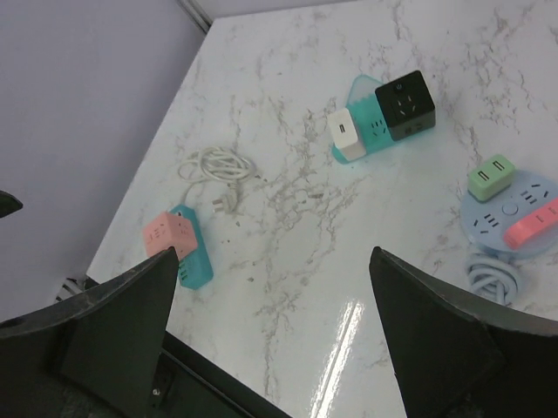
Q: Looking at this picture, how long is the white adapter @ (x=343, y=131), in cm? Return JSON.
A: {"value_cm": 7.2}
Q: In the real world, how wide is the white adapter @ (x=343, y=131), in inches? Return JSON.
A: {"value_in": 1.3}
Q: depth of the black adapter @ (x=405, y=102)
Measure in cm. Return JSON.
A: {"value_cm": 41.9}
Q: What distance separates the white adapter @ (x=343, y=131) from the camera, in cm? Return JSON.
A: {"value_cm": 45.5}
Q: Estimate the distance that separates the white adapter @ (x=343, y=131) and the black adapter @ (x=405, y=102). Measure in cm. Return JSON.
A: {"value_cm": 8.3}
